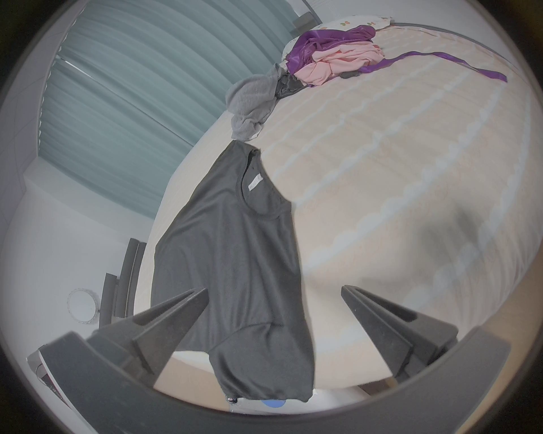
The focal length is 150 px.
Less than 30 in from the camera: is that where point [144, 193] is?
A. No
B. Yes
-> A
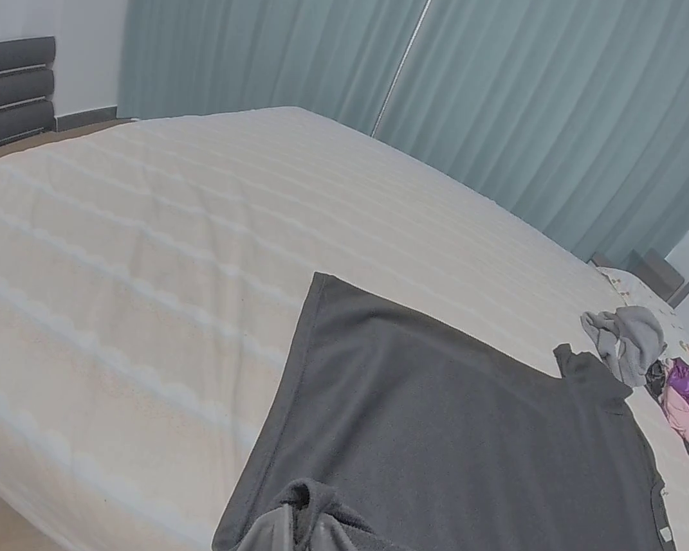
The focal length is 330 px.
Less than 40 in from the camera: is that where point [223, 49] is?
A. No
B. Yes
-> A
